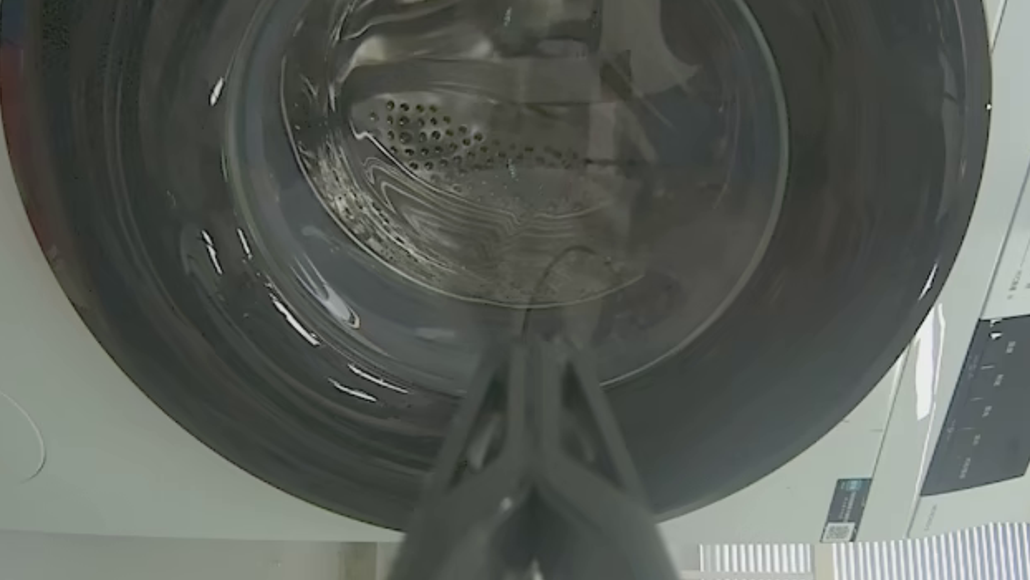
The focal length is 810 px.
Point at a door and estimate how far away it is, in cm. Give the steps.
Pixel: (141, 231)
Opposite edges: (4, 130), (984, 130)
Size in the image = 984 − 4 = 980 px
Actual size ≈ 48.5 cm
Depth = focal length × actual size / size in the image = 810 × 48.5 / 980 = 40.1 cm
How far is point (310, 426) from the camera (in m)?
0.50
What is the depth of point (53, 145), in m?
0.40
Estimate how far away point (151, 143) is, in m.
0.41
